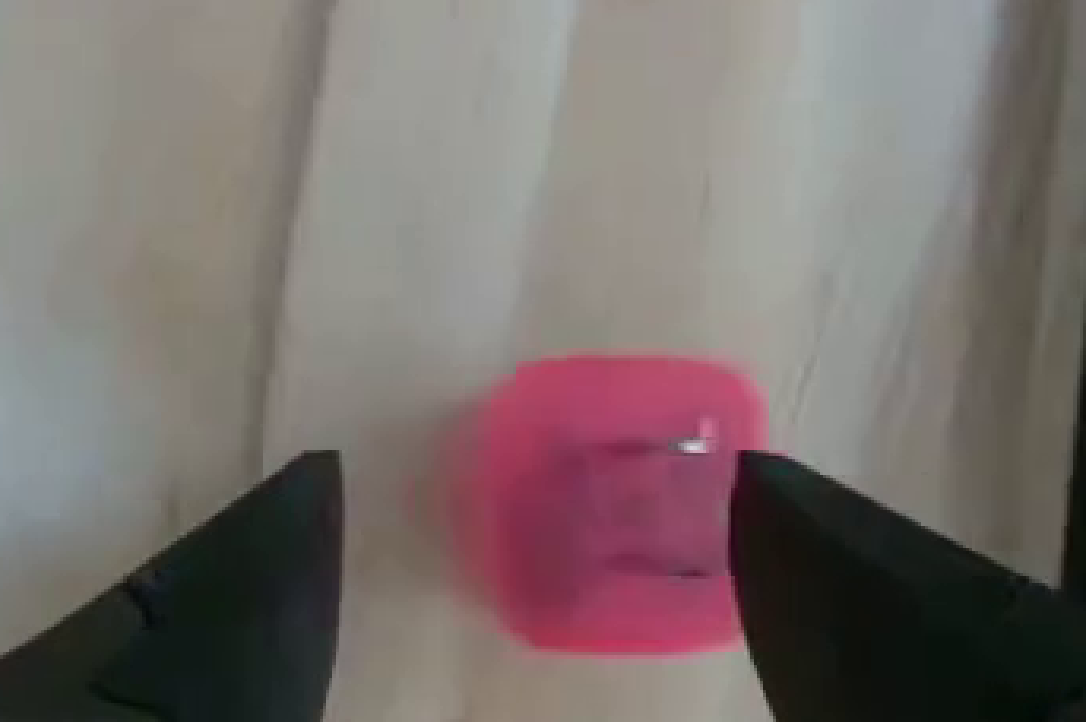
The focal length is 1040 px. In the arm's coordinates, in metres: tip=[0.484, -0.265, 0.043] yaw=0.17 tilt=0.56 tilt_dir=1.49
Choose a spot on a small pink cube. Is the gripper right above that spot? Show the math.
Small pink cube: at (609, 435)
Where the gripper would land: (502, 505)
Error right in the picture ~ 0.014 m
Error up in the picture ~ 0.010 m
Picture right, in the arm's axes = (cos(yaw), sin(yaw)) = (cos(0.17), sin(0.17)) = (0.986, 0.169)
Picture up, in the arm's axes = (-sin(yaw), cos(yaw)) = (-0.169, 0.986)
Move = error right * picture right + error up * picture up = 0.014 * (0.986, 0.169) + 0.010 * (-0.169, 0.986) = (0.012, 0.012) m
Target = tip + move = (0.484, -0.265) + (0.012, 0.012) = (0.496, -0.253) m
Length of the move = sqrt(0.012**2 + 0.012**2) = 0.017 m
Lined up (within 0.02 m)? 0.017 < 0.02, so yes
